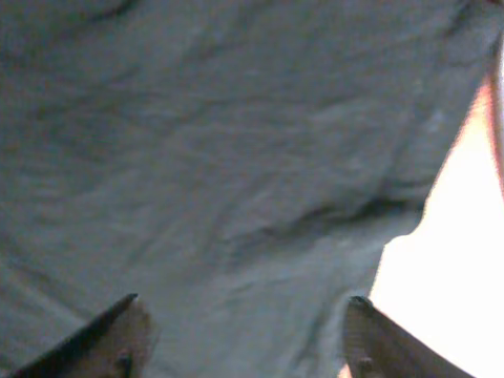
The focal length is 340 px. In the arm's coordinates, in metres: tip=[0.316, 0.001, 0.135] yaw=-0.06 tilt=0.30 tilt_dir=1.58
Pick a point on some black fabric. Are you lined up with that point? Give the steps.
Black fabric: pixel (180, 151)
Going straight down, the gripper lands at: (249, 211)
Gap right in the image ~ -0.048 m
Gap up in the image ~ 0.041 m
Image right, in the arm's axes = (cos(yaw), sin(yaw)) = (cos(-0.06), sin(-0.06)) = (0.998, -0.060)
Image up, in the arm's axes = (-sin(yaw), cos(yaw)) = (0.060, 0.998)
Move = gap right * image right + gap up * image up = -0.048 * (0.998, -0.060) + 0.041 * (0.060, 0.998) = (-0.045, 0.044) m
Goal = tip + move = (0.316, 0.001) + (-0.045, 0.044) = (0.271, 0.045) m
Distance to move = sqrt((-0.045)**2 + 0.044**2) = 0.063 m
Lined up (within 0.02 m)? 0.063 >= 0.02, so no
